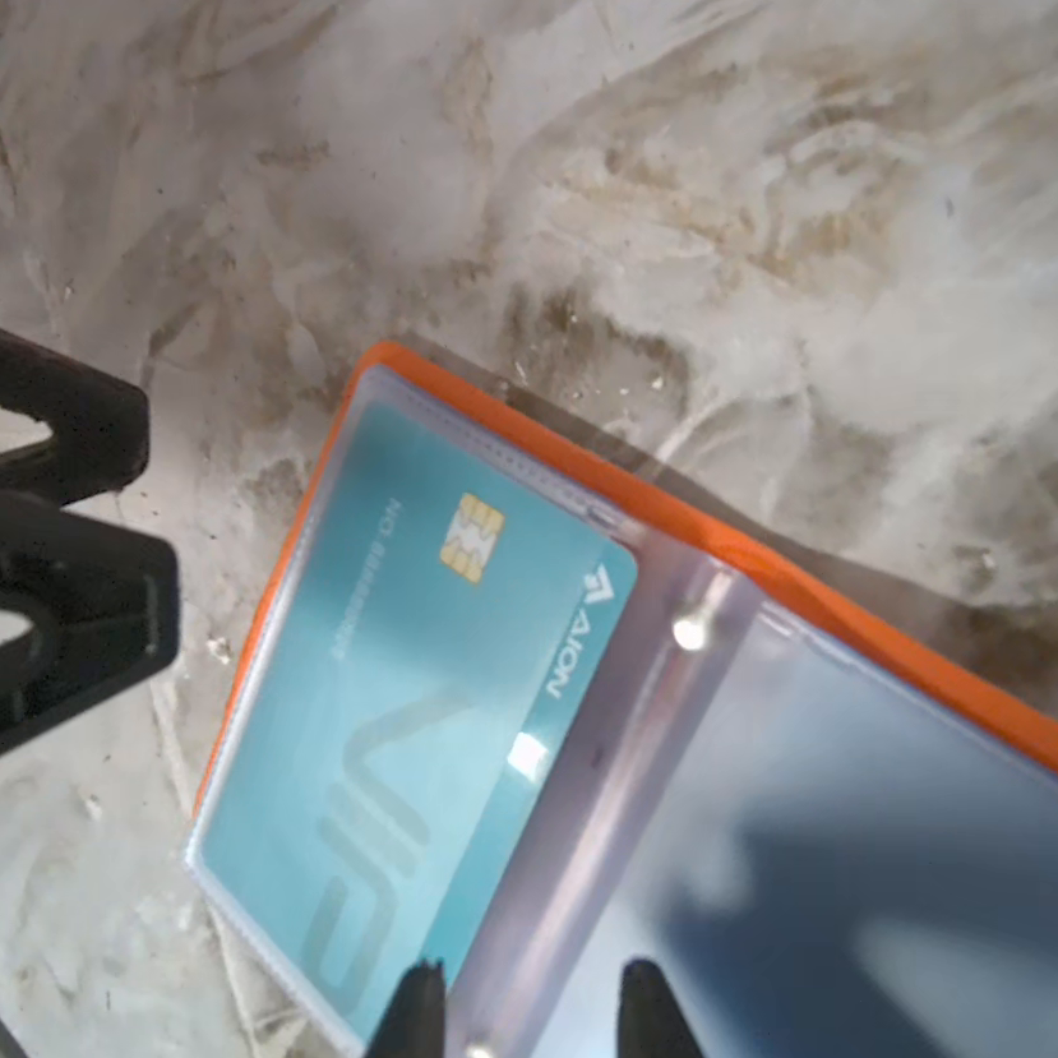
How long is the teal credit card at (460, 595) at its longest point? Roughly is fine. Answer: It measures roughly 3 in.
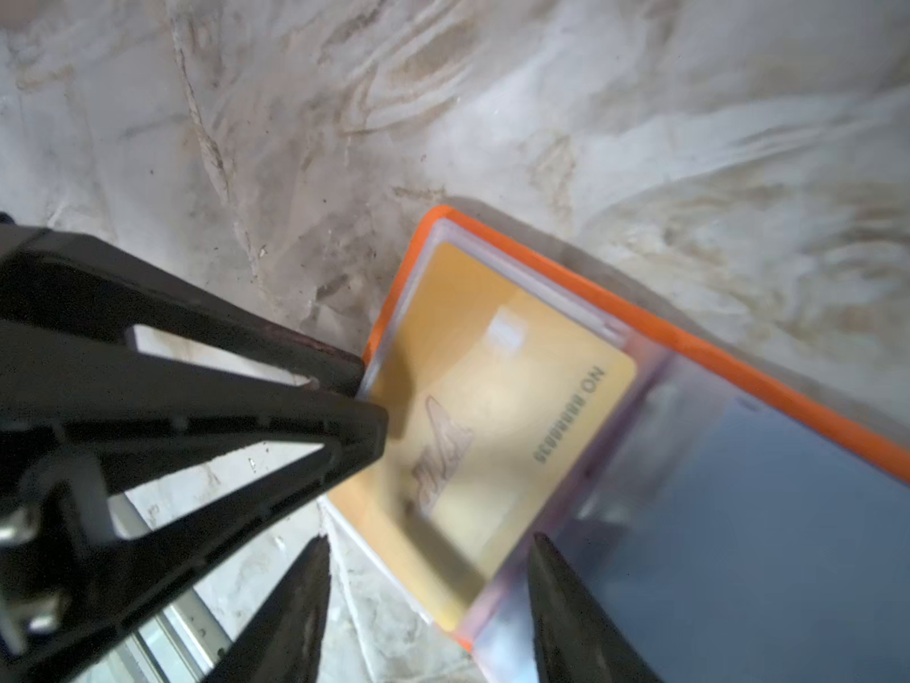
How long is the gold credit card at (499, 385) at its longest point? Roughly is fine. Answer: It measures roughly 3 in.
